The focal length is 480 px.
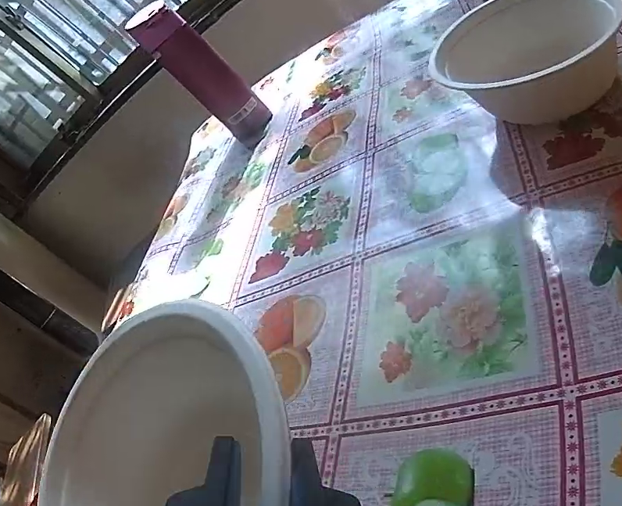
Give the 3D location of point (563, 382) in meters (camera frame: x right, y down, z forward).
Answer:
(0.109, 0.050, 0.180)

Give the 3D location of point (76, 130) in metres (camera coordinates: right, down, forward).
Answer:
(-0.872, -0.497, 1.645)

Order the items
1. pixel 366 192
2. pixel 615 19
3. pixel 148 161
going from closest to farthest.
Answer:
pixel 615 19, pixel 366 192, pixel 148 161

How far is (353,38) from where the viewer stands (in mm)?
616

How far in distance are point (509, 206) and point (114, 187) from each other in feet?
5.644

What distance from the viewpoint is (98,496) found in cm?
15.7

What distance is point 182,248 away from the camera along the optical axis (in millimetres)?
523

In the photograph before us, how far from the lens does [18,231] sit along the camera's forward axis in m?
1.733

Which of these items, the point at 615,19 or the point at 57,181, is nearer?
the point at 615,19

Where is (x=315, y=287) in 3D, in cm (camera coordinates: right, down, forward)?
(0.3, 2.3, 32.9)

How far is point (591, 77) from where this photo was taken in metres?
0.231

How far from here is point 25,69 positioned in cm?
151.1

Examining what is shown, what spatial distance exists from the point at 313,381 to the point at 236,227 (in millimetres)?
234

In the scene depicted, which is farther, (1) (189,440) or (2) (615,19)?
(2) (615,19)

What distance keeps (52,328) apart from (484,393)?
196.5cm

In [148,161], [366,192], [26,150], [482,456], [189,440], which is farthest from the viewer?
[26,150]

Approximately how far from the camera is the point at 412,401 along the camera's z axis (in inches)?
8.79

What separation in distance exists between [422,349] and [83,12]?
164.9 cm

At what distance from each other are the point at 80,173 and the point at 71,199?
0.153 metres

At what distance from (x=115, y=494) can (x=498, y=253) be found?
0.219m

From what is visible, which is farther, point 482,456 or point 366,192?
point 366,192

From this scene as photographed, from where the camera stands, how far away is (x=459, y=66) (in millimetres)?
323

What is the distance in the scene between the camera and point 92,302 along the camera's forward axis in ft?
6.240
